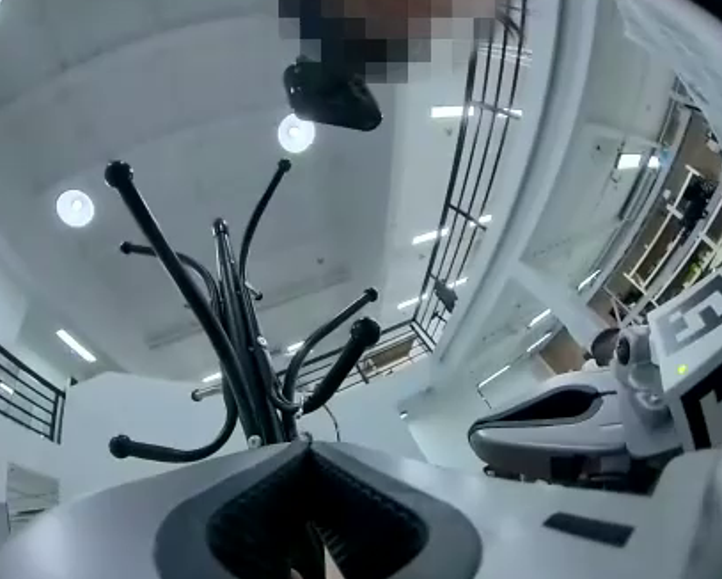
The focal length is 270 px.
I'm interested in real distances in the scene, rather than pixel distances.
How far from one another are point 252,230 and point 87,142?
14.555ft

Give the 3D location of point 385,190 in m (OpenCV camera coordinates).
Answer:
(0.518, -1.930, 5.230)

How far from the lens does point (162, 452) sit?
0.162 meters

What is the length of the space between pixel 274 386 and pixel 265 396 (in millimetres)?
13

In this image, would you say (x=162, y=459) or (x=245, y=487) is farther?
(x=162, y=459)

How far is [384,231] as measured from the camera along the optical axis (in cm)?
579.2

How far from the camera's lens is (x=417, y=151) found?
475.6 cm

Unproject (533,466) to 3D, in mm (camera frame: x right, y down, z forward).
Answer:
(104, 97, 128)

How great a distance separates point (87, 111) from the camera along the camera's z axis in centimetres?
207.8

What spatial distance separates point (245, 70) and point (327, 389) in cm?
438.5

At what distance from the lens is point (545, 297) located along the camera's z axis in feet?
9.318

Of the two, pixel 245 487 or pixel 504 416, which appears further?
pixel 504 416

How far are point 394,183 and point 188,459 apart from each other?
5524mm

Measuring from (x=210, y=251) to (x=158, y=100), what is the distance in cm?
258.9

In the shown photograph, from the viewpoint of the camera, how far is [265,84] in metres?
3.173

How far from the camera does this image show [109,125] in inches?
92.83

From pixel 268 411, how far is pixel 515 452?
0.184 m

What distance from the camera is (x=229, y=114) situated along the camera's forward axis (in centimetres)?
319.7

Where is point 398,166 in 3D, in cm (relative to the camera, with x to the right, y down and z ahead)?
(74.6, -231.7, 494.8)

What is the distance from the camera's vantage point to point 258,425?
0.623 feet
